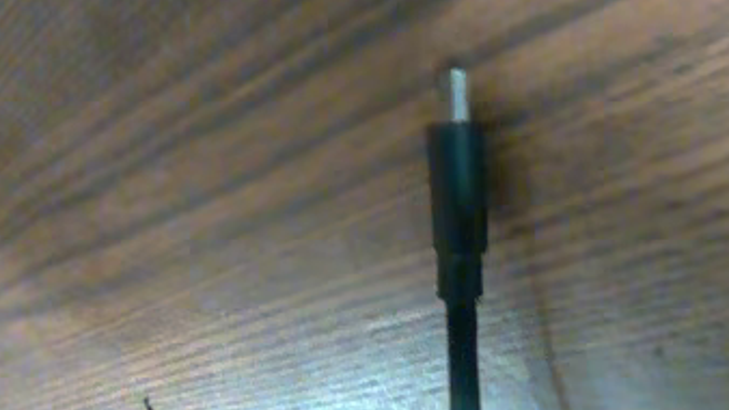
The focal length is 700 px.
The camera sees the spot at pixel x=277, y=147 at a depth of 5 inches.
For the spot at pixel x=441, y=337 versus the spot at pixel x=177, y=244, closer to the camera is the spot at pixel x=441, y=337.
A straight line from the spot at pixel x=277, y=147 to the spot at pixel x=695, y=363 would be 3 inches long.
The range from the camera to the spot at pixel x=695, y=363 is 4 inches.
Between the spot at pixel x=462, y=70 and the spot at pixel x=35, y=182, the one lying at greater depth is the spot at pixel x=35, y=182.
In this image, the depth of the spot at pixel x=85, y=225 is roughly 7 inches.
